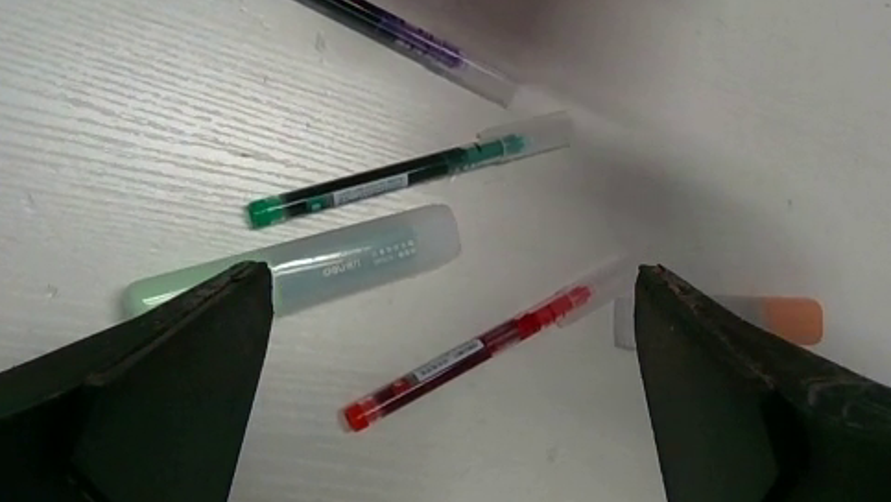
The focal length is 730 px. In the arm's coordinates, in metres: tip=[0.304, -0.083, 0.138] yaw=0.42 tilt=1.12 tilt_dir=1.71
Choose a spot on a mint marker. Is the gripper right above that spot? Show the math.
Mint marker: at (502, 144)
Going straight down, the gripper lands at: (289, 295)
Error right in the image ≈ 0.082 m
Error up in the image ≈ 0.062 m
Image right, in the arm's axes = (cos(yaw), sin(yaw)) = (cos(0.42), sin(0.42)) = (0.913, 0.408)
Image up, in the arm's axes = (-sin(yaw), cos(yaw)) = (-0.408, 0.913)
Move = error right × image right + error up × image up = 0.082 × (0.913, 0.408) + 0.062 × (-0.408, 0.913) = (0.050, 0.090) m
New position = tip + move = (0.304, -0.083) + (0.050, 0.090) = (0.354, 0.007) m
Distance to move = √(0.050² + 0.090²) = 0.103 m
Lined up (within 0.02 m)? 0.103 ≥ 0.02, so no
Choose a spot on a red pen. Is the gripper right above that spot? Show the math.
Red pen: at (582, 298)
Going straight down, the gripper lands at: (289, 295)
Error right in the image ≈ 0.124 m
Error up in the image ≈ 0.000 m
Image right, in the arm's axes = (cos(yaw), sin(yaw)) = (cos(0.42), sin(0.42)) = (0.913, 0.408)
Image up, in the arm's axes = (-sin(yaw), cos(yaw)) = (-0.408, 0.913)
Move = error right × image right + error up × image up = 0.124 × (0.913, 0.408) + 0.000 × (-0.408, 0.913) = (0.113, 0.051) m
New position = tip + move = (0.304, -0.083) + (0.113, 0.051) = (0.417, -0.032) m
Distance to move = √(0.113² + 0.051²) = 0.124 m
Lined up (within 0.02 m)? 0.124 ≥ 0.02, so no
